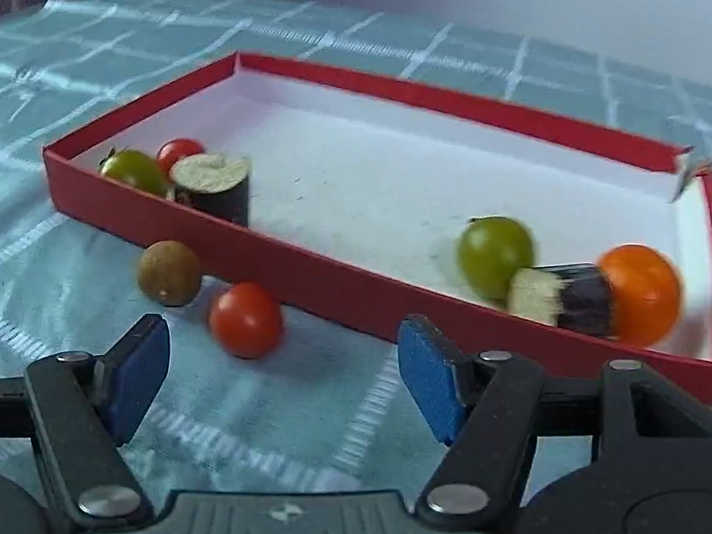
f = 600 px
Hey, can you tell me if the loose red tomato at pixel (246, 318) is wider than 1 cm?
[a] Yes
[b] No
a
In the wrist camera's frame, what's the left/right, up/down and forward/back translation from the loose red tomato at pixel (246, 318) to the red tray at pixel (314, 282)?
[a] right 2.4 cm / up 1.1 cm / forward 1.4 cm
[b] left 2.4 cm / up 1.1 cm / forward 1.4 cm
a
